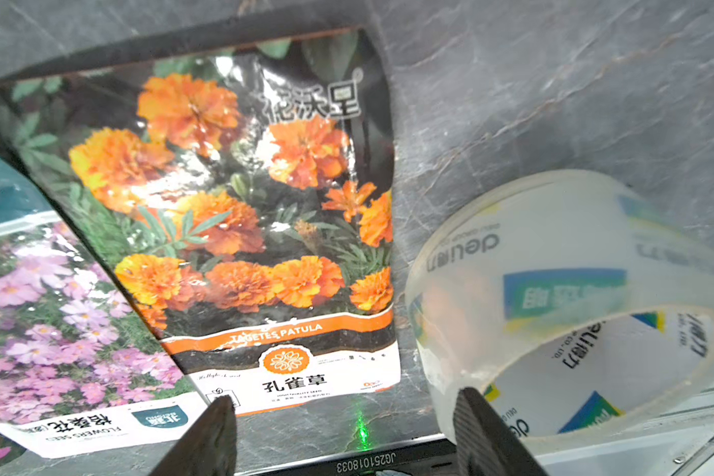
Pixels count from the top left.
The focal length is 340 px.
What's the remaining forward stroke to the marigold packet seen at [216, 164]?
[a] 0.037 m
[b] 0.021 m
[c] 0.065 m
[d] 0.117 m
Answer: a
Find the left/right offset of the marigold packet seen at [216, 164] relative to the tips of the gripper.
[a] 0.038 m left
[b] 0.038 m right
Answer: a
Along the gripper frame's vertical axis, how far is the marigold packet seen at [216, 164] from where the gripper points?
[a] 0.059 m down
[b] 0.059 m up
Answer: b
